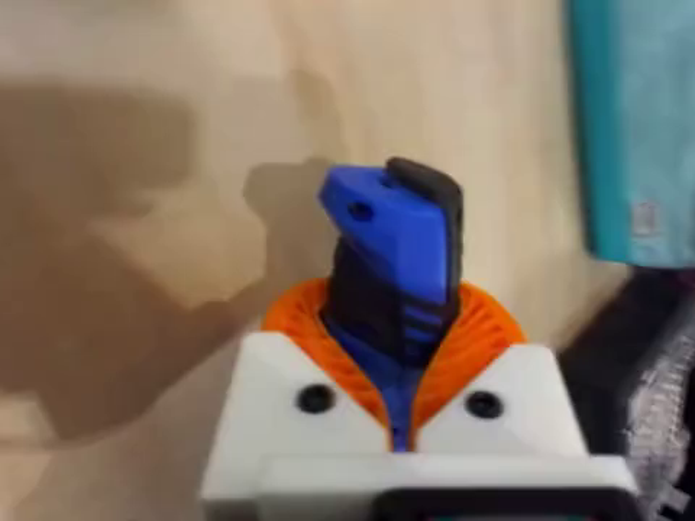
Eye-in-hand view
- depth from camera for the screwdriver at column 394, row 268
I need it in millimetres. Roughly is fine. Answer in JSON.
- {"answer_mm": 160}
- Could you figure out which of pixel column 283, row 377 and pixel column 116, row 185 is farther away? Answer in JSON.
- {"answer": "pixel column 116, row 185"}
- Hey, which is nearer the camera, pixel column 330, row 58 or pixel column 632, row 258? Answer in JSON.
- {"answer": "pixel column 330, row 58"}
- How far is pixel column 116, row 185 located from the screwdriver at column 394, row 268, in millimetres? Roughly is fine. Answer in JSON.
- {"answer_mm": 85}
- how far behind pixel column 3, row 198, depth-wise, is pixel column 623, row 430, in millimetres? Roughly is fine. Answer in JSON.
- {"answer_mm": 219}
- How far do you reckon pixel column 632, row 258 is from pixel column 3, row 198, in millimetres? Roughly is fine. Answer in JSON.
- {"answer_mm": 381}
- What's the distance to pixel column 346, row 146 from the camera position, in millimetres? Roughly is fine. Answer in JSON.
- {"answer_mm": 213}
